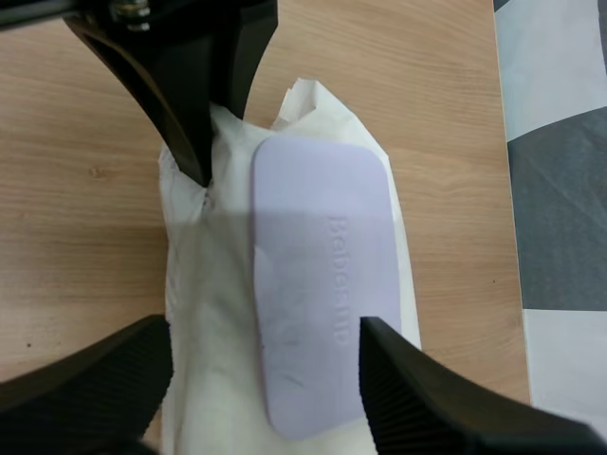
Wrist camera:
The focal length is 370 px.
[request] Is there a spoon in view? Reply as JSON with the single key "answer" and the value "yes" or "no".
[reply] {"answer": "no"}
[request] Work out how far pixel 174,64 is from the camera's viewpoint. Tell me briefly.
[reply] Pixel 174,64 is at a depth of 104 mm.
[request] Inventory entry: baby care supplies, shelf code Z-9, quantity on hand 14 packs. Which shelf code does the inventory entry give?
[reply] The entry gives the shelf code as Z-9.
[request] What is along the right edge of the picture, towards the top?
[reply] Something with grey and white blocks, perhaps cloth
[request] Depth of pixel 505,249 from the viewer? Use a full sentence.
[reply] The estimated depth of pixel 505,249 from the camera is 316 mm.
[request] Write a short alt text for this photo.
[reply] A black gripper is at one end of a white soft pack with a pale lilac plastic lid, lying on a wood-grain surface.
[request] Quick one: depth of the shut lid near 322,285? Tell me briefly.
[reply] The depth at the shut lid near 322,285 is 144 mm.
